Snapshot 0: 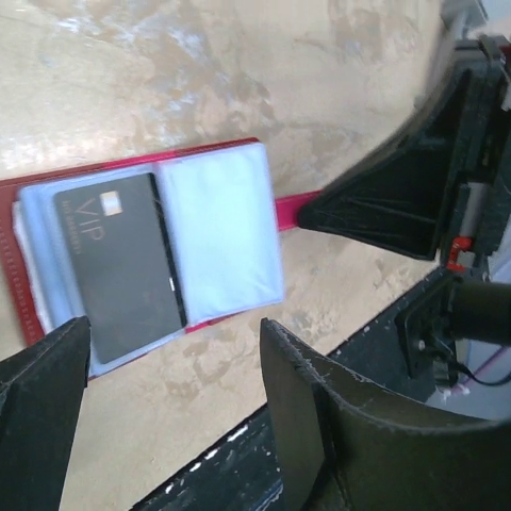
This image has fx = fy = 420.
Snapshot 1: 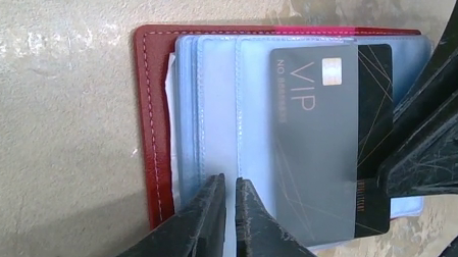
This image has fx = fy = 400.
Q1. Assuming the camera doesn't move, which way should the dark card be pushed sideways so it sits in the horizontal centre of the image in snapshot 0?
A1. Right.

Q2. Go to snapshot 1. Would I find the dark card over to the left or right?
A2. Right.

